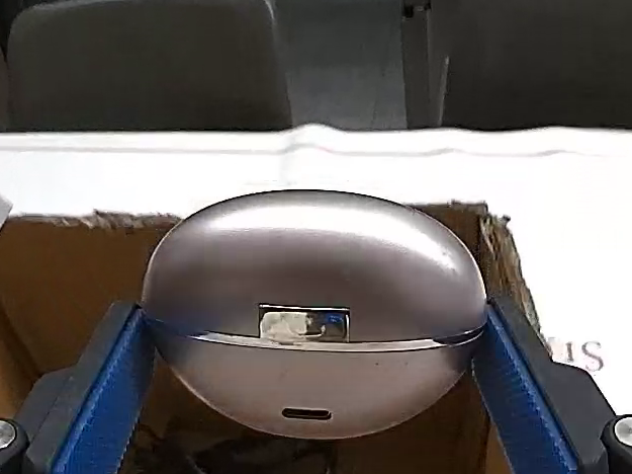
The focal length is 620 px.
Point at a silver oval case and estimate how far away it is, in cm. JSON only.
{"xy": [303, 312], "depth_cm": 10.2}
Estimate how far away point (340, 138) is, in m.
0.570
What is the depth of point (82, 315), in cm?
26.3
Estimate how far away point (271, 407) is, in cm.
10.7
